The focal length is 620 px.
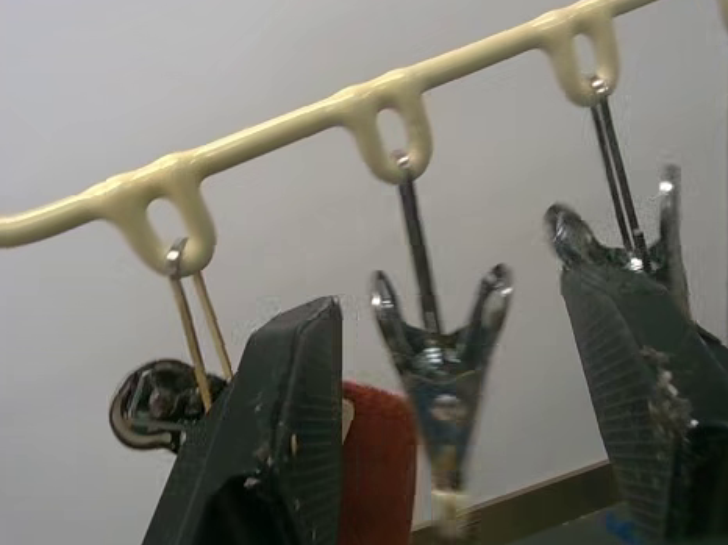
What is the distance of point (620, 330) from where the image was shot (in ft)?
0.252

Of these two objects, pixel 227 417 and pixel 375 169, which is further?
pixel 375 169

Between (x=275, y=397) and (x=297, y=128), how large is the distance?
0.065 m

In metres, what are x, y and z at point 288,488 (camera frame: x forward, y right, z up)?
(0.069, -0.008, -0.024)

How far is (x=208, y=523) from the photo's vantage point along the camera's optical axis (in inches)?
2.58

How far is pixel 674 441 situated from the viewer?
63 mm

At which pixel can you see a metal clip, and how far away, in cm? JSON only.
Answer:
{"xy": [438, 366], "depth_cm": 12.2}

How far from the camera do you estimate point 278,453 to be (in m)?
0.069

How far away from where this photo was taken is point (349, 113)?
0.131 meters

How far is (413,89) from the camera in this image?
5.23 inches

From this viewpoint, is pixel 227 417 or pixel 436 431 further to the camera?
pixel 436 431

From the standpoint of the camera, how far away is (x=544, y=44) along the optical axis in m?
0.139

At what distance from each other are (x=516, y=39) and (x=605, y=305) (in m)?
0.079

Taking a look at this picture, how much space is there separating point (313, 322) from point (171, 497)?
0.032 meters

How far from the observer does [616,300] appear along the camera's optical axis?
81mm

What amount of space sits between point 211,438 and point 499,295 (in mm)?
69

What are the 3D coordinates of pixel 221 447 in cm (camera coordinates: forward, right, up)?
(7.2, -1.6, -2.0)
